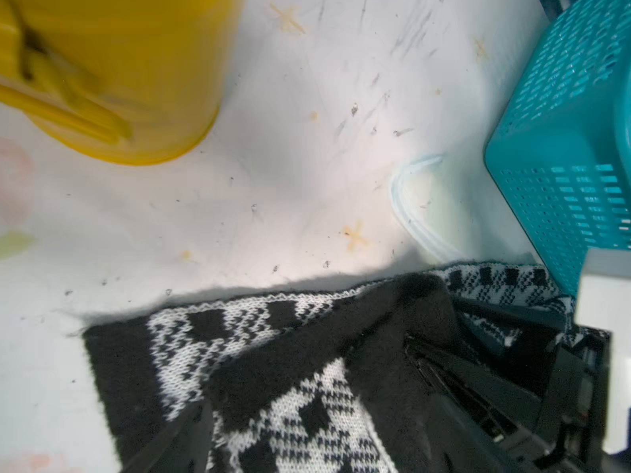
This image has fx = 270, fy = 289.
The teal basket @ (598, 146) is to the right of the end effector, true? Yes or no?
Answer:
Yes
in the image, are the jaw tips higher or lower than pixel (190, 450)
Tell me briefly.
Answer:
The jaw tips are higher in the image.
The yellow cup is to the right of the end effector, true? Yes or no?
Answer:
No
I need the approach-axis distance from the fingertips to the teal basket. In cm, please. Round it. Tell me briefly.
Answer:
12 cm.
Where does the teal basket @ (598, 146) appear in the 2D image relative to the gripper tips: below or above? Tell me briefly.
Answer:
The teal basket @ (598, 146) appears above the gripper tips in the 2D image.
